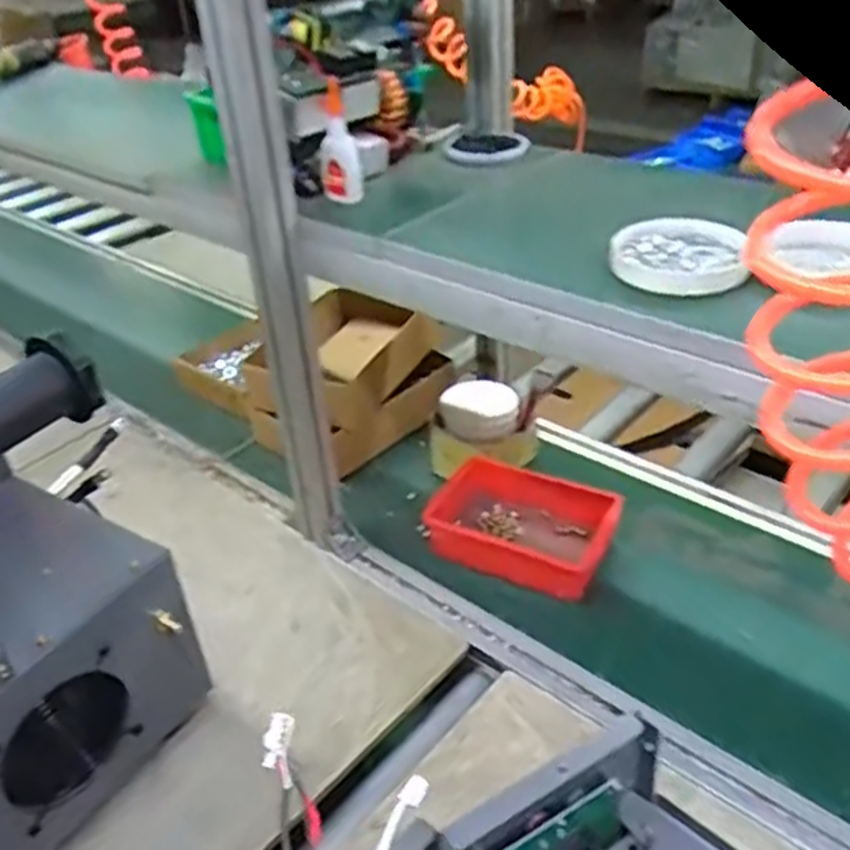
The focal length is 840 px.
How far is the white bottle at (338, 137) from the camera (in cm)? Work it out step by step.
Edge pixels: (329, 77), (349, 203)
True span ≈ 12.8 cm
Span in pixels = √((349 - 329)² + (203 - 77)²) = 128 px
Depth = focal length · true span / span in pixels = 840 · 12.8 / 128 = 84.0 cm
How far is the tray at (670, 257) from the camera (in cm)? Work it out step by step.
Edge pixels: (608, 265), (745, 266)
True span ≈ 11.0 cm
Span in pixels = √((745 - 608)² + (266 - 265)²) = 137 px
Depth = focal length · true span / span in pixels = 840 · 11.0 / 137 = 67.4 cm
